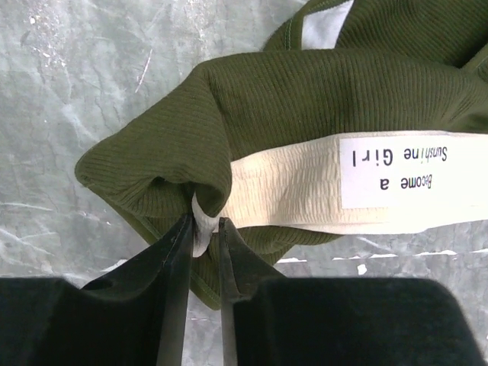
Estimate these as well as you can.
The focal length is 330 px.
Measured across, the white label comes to 2.8 cm.
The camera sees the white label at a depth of 13.0 cm.
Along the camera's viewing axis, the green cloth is 13.2 cm out.
